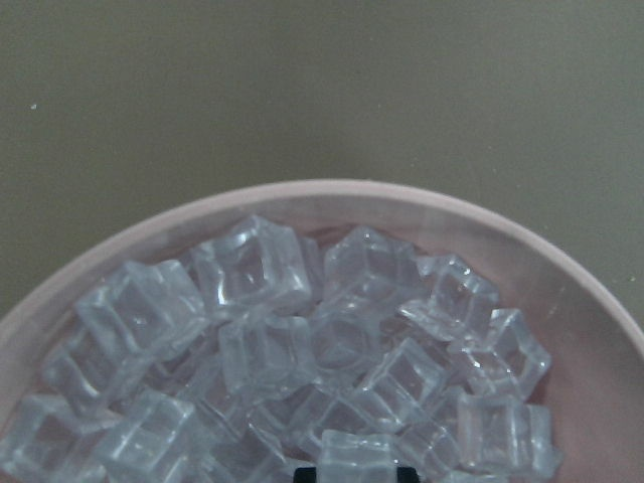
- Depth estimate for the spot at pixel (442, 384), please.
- 162 millimetres
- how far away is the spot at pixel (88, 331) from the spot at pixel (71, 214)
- 92 millimetres
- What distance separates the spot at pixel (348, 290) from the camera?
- 150 millimetres
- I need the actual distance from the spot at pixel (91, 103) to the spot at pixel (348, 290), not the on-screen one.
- 134 millimetres
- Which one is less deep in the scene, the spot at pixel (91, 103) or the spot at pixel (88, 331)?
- the spot at pixel (88, 331)
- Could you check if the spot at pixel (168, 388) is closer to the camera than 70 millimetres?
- no
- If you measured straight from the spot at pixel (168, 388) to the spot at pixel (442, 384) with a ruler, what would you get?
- 90 millimetres
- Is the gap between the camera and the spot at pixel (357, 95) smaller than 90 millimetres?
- no
